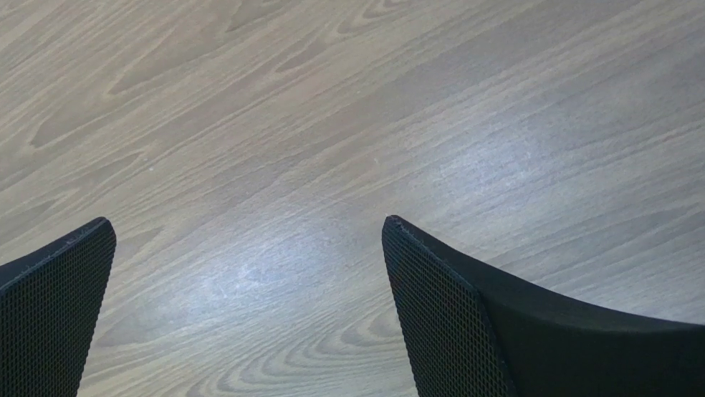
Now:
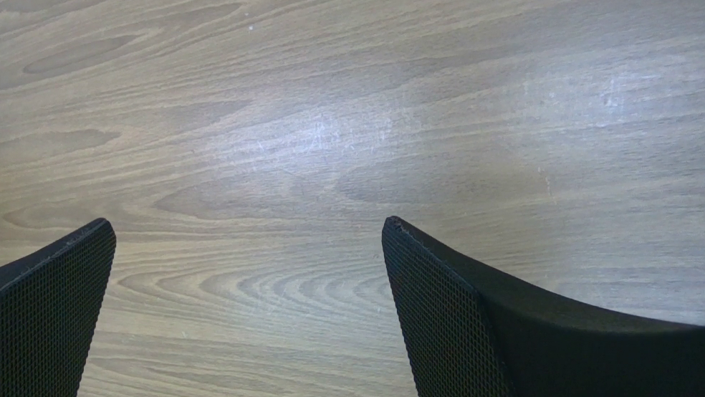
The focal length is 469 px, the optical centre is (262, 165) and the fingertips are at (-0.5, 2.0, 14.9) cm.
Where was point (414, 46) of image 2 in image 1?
[275, 151]
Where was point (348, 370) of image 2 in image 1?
out of view
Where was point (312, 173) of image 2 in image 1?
[227, 271]
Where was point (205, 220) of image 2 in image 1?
[145, 343]
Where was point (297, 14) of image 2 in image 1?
[185, 150]
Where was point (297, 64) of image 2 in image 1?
[193, 187]
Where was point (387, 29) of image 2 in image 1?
[252, 144]
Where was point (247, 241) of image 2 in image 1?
[186, 349]
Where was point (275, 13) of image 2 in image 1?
[168, 153]
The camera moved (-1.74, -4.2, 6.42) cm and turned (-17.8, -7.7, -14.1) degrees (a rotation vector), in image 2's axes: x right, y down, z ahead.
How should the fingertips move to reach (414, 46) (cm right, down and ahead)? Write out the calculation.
Match in image 1: (275, 151)
Lens distortion: small
With the camera's turn undone = (275, 151) rotated by (17.8, 7.7, 14.1) degrees = (363, 11)
Disparity in x = 363 - 414 = -51 px
Pixels from centre = 363 - 262 = 101 px
Depth = (focal length · move right - pixels from centre · move ahead) / disparity = (469 · (-1.74) - 101 · 6.42) / (-51) = (-816.06 - 648.42) / (-51) = -1464.48 / (-51) = 28.7 cm
Right of the camera = (x - centre x) · depth / focal length = (414 - 262) · 28.7 / 469 = 9.3 cm
Down from the camera = (y - centre y) · depth / focal length = (46 - 165) · 28.7 / 469 = -7.3 cm
From the fingertips = (right, down, depth) - fingertips = (9.3, -7.3, 28.7) - (-0.5, 2.0, 14.9) = (9.8, -9.3, 13.8) cm
Would closing now pinch that exact spot? no
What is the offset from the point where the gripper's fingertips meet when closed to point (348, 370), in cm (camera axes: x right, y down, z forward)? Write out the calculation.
Match in image 1: out of view, so can't triangulate
Depth by eye ≈ 30.9 cm
Right of the camera = (x - centre x) · depth / focal length = (348 - 262) · 30.9 / 469 = 5.7 cm
Down from the camera = (y - centre y) · depth / focal length = (370 - 165) · 30.9 / 469 = 13.5 cm
From the fingertips = (right, down, depth) - fingertips = (5.7, 13.5, 30.9) - (-0.5, 2.0, 14.9) = (6.2, 11.5, 16.0) cm
Would closing now pinch that exact spot? no
